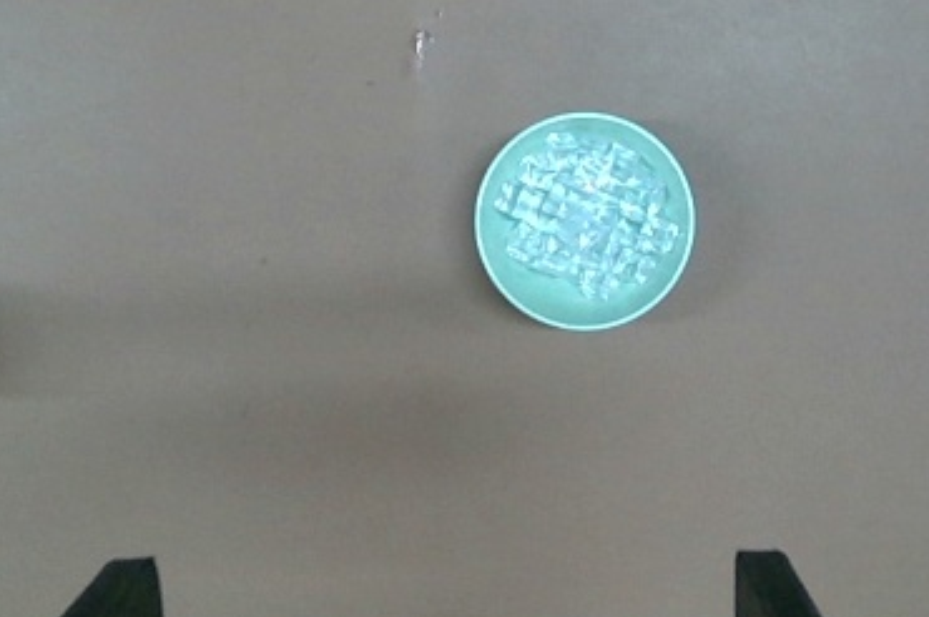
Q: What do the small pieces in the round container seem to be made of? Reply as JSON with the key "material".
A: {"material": "clear plastic, glass or ice"}
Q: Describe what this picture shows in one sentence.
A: A round, pale green-blue bowl of clear, shiny pieces sits on a plain brownish-grey surface, with two dark gripper tips at the bottom edge of the view.
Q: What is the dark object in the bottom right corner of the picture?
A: It looks like one of the gripper's fingertips.
Q: Could you tell me the width of the item at (583, 216), in m? Use a full sentence.
A: To grasp the item at (583, 216), the gripper must open about 0.109 m.
